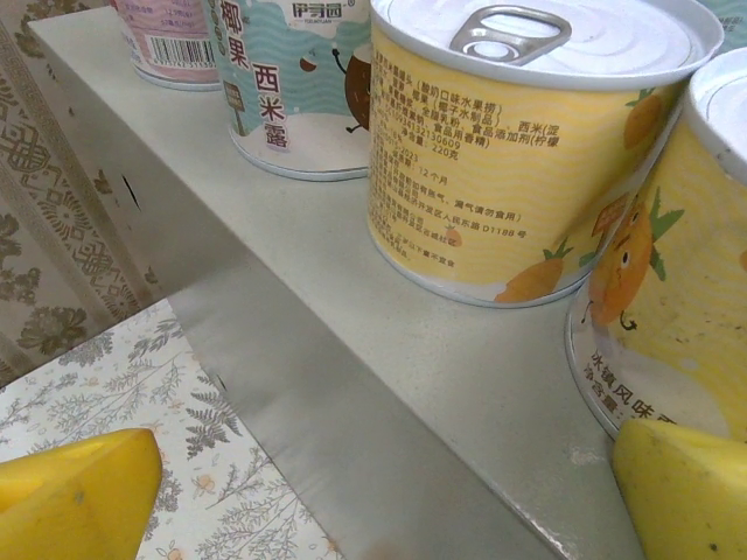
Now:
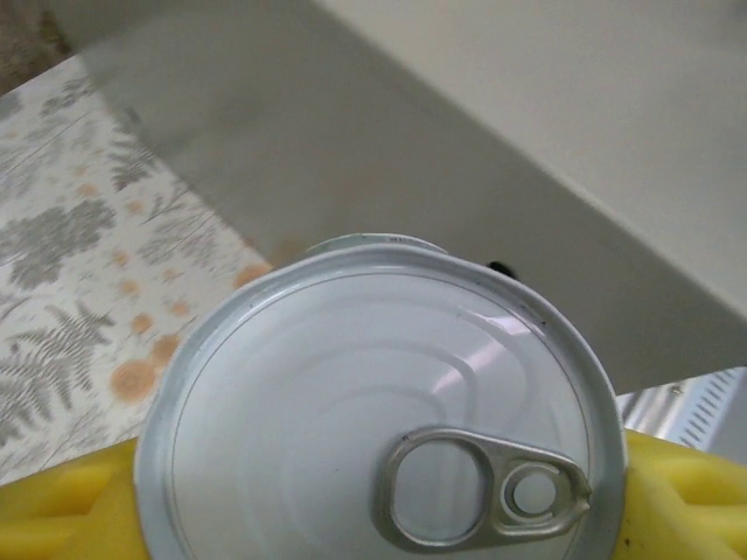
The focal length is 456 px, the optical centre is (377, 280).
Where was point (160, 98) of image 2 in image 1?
[260, 410]
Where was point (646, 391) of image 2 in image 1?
out of view
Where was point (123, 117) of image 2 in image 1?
[210, 374]
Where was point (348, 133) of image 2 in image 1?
out of view
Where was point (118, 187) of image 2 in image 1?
[191, 452]
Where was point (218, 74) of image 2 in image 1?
[360, 479]
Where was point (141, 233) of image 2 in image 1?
[207, 522]
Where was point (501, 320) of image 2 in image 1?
out of view
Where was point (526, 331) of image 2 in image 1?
out of view
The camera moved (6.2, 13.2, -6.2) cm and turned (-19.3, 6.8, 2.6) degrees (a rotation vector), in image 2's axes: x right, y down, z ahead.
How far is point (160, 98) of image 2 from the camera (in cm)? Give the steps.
Match in image 1: (260, 410)
Lens distortion: small
Without the rotation = (260, 410) rotated by (19.3, -6.8, -2.6) degrees = (208, 261)
Shift in y = 261 − 98 = 163 px
Pixels from centre = 261 − 280 = -19 px
Depth = (focal length × move down − pixels from centre × move ahead) / shift = (456 × 13.2 − (-19) × (-6.2)) / 163 = (6019.2 − 117.8) / 163 = 5901.4 / 163 = 36.2 cm
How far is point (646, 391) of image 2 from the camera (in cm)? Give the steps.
Match in image 1: out of view, so can't triangulate
Estimated depth ≈ 48.1 cm
